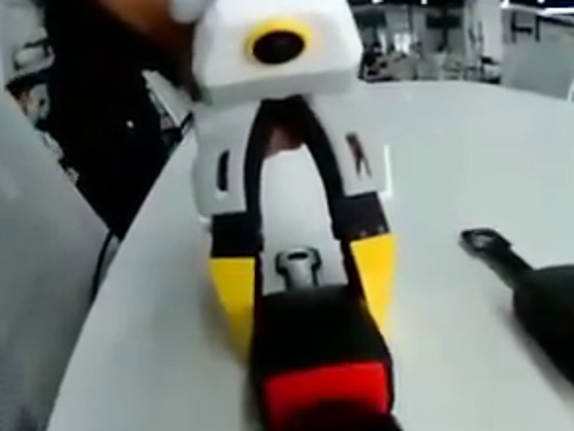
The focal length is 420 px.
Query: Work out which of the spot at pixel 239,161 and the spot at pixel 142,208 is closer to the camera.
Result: The spot at pixel 239,161
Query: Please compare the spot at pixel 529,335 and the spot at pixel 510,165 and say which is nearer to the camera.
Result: The spot at pixel 529,335
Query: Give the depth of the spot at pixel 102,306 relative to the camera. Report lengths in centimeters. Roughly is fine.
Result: 25 centimetres
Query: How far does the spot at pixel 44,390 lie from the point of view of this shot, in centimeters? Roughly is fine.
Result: 20 centimetres
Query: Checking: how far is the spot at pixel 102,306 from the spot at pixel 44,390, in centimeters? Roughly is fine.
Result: 7 centimetres
